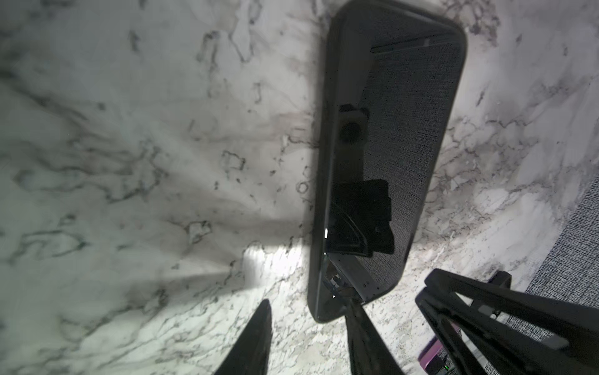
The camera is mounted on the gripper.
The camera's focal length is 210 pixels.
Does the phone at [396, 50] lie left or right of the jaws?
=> Right
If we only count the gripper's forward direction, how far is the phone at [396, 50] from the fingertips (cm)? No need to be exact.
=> Approximately 4 centimeters
